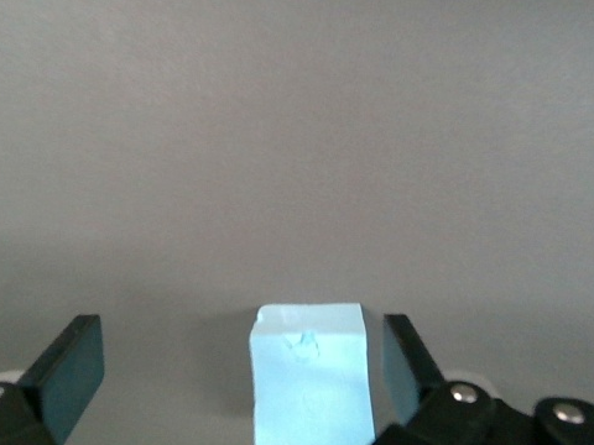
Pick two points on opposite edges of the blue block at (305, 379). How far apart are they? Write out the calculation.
Actual span: about 5.6 cm
Opposite edges: (253, 382), (368, 376)
Apparent span = sqrt((368 - 253)^2 + (382 - 376)^2) = 115 px
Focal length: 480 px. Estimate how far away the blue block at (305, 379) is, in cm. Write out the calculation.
Distance from the camera = focal length * actual span / apparent span = 480 * 5.6 / 115 = 23.4 cm
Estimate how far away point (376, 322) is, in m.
0.293
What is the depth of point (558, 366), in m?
0.282
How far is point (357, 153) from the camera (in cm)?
29.6
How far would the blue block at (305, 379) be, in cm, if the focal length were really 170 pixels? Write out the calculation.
Distance from the camera = focal length * actual span / apparent span = 170 * 5.6 / 115 = 8.3 cm
